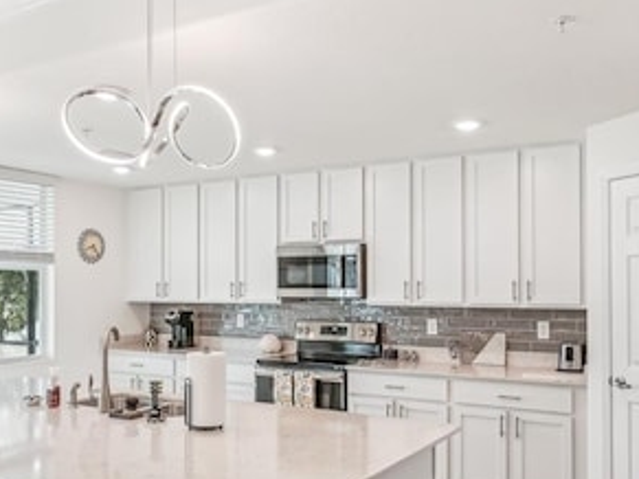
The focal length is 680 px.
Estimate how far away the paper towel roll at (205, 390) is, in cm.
250.0
